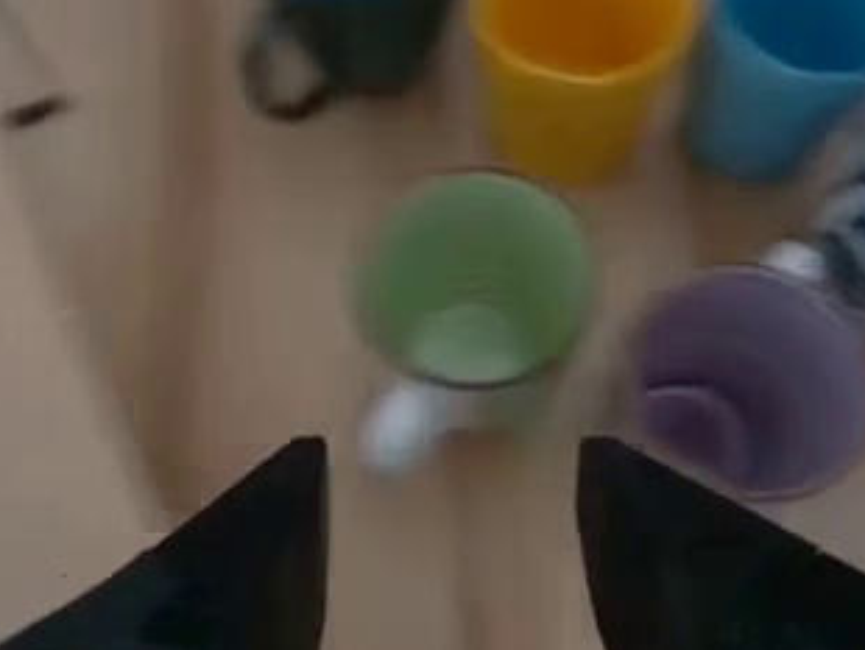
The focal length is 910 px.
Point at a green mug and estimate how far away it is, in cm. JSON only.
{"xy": [475, 280], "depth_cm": 37.2}
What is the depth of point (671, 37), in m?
0.364
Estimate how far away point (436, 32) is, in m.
0.423
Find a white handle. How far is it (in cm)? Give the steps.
Location: (414, 417)
Edges: (366, 463), (441, 388)
Size in pixels = √((441 − 366)² + (463 − 388)²) = 106 px
Physical size ≈ 3.9 cm
Depth = focal length × physical size ÷ size in pixels = 910 × 3.9 ÷ 106 = 33.5 cm
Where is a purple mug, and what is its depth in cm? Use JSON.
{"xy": [754, 372], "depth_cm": 35.7}
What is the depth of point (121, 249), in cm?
44.9
